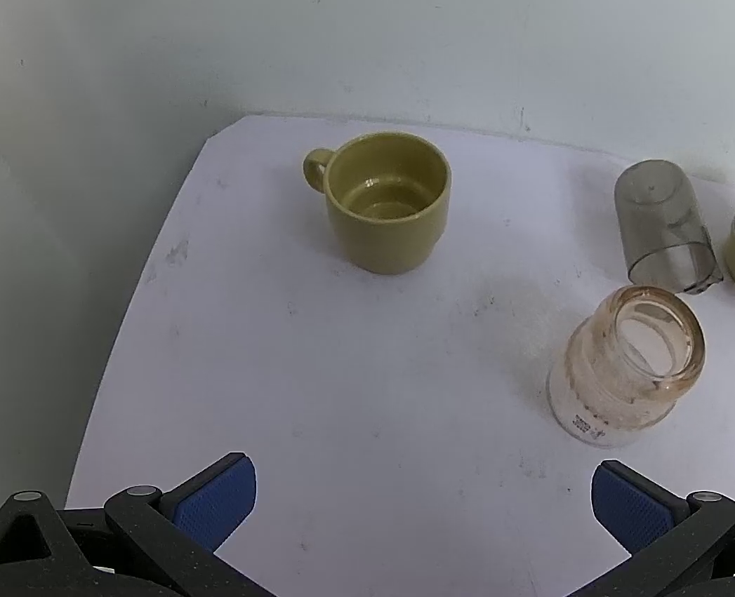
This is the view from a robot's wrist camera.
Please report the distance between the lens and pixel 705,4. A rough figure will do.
Approx. 11 inches.
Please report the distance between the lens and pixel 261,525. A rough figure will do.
Approx. 14 inches.
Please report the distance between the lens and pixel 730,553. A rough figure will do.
Approx. 3 inches.
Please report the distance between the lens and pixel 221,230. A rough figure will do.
Approx. 18 inches.
